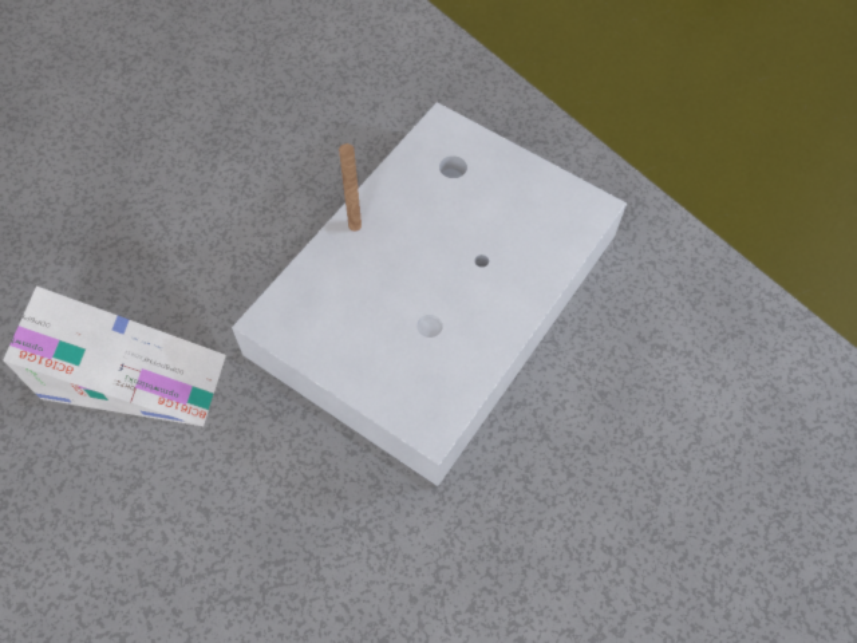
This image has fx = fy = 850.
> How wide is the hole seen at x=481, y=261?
8 millimeters
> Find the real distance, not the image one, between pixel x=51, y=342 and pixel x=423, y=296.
193 millimeters
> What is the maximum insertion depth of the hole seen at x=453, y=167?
12 millimeters
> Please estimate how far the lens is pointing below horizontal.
62°
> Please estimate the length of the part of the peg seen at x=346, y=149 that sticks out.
66 millimeters
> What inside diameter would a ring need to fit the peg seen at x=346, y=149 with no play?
8 millimeters
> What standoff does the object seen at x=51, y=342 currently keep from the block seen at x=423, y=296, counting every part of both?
10 millimeters
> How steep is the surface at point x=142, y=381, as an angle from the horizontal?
28°
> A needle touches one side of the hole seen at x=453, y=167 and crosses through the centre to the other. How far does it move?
17 millimeters
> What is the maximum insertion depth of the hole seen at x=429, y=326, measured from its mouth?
3 millimeters
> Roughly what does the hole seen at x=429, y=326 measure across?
14 millimeters
